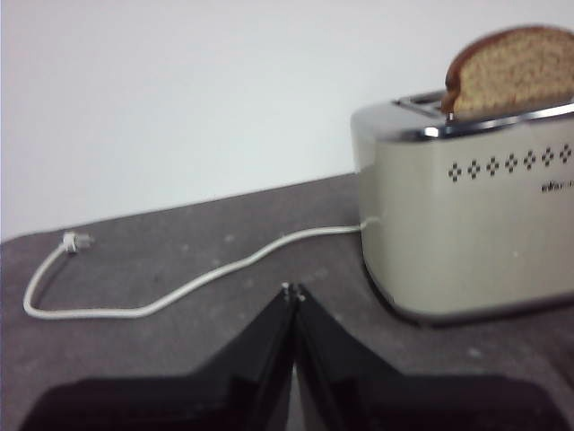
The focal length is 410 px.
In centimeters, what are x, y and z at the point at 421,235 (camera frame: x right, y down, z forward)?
(9.8, 1.5, 31.5)

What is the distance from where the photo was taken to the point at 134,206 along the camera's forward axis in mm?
769

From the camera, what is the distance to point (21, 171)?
28.17 inches

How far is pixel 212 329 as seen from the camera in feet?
1.350

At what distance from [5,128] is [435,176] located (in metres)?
0.715

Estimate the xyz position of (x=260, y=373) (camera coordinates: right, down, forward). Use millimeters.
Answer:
(-7, 31, 80)

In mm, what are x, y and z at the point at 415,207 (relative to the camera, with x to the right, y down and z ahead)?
(92, -6, 307)

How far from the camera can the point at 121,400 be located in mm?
54

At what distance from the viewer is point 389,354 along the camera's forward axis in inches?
13.38

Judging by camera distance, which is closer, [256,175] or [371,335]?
[371,335]

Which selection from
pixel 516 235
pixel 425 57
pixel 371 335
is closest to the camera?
pixel 516 235

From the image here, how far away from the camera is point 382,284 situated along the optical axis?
37.9cm

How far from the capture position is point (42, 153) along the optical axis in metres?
0.710

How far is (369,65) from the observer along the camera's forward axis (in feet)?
2.395

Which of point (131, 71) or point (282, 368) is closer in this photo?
point (282, 368)

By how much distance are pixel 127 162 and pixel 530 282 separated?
25.78 inches

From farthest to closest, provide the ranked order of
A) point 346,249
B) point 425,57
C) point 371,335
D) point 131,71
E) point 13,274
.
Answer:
point 425,57
point 131,71
point 13,274
point 346,249
point 371,335

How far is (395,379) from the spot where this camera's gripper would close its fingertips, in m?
0.076

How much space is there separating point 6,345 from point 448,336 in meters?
0.457

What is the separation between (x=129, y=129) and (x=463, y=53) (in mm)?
589

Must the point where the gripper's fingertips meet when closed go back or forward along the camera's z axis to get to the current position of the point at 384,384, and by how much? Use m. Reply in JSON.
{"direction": "back", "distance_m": 0.076}

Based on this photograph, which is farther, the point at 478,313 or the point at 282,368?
the point at 478,313

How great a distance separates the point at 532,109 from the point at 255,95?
0.519 meters

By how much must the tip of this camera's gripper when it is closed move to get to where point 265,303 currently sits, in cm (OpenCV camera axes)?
(-3.0, 6.7, 30.5)

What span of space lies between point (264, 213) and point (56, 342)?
0.345 m

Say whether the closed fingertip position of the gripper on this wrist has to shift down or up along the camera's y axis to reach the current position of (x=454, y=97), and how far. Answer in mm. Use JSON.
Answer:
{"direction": "up", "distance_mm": 115}

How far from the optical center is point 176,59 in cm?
68.2
